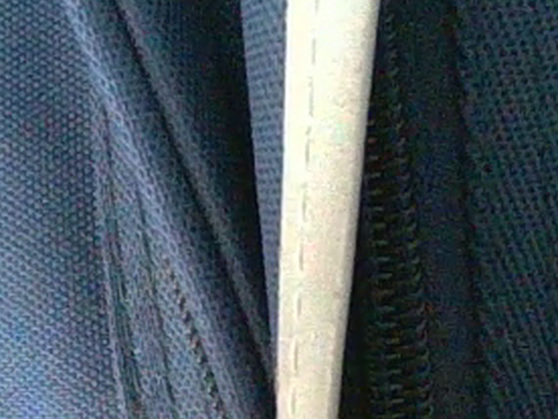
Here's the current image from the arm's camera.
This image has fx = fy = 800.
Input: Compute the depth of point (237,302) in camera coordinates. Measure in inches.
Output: 3.4
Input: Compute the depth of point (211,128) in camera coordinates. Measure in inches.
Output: 3.5
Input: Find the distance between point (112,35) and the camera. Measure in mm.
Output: 91
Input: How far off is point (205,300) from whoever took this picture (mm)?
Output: 87
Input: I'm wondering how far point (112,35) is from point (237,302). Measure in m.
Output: 0.032
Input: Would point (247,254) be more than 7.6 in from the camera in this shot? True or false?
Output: False.
